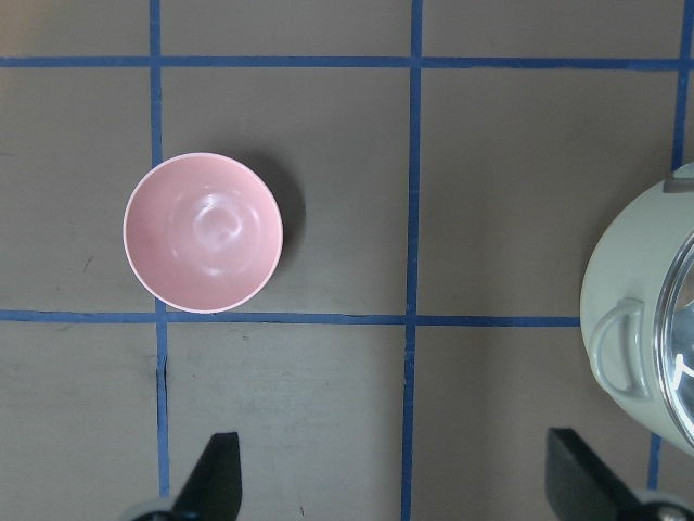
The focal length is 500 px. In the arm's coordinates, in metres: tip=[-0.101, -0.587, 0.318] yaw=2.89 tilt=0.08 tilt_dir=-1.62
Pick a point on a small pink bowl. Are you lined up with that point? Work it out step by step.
Small pink bowl: pixel (201, 221)
Where the gripper would land: (371, 310)
Error right in the image ~ -0.157 m
Error up in the image ~ 0.088 m
Image right, in the arm's axes = (cos(yaw), sin(yaw)) = (cos(2.89), sin(2.89)) = (-0.969, 0.249)
Image up, in the arm's axes = (-sin(yaw), cos(yaw)) = (-0.249, -0.969)
Move = error right * image right + error up * image up = -0.157 * (-0.969, 0.249) + 0.088 * (-0.249, -0.969) = (0.130, -0.124) m
Target = tip + move = (-0.101, -0.587) + (0.130, -0.124) = (0.029, -0.711) m
Distance to move = sqrt(0.130**2 + (-0.124)**2) = 0.180 m
Lined up (within 0.02 m)? 0.180 >= 0.02, so no
